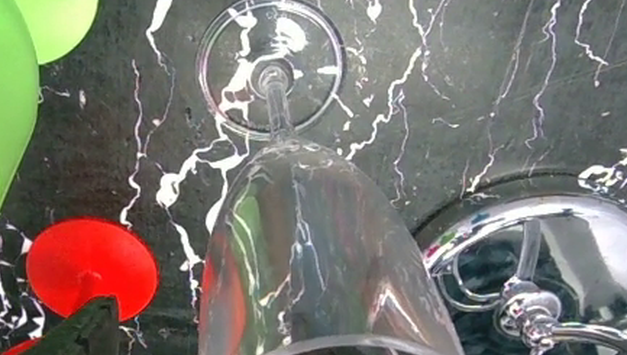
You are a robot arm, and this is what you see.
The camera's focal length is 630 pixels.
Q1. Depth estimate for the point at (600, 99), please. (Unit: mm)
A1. I'd estimate 327 mm.

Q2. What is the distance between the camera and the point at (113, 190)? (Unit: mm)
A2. 317 mm from the camera.

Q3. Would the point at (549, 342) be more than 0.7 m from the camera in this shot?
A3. No

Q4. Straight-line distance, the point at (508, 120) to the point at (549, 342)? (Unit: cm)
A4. Just about 12.1 cm.

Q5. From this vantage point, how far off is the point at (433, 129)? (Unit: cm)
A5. That's 32.4 cm.

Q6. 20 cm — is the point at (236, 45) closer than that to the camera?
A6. No

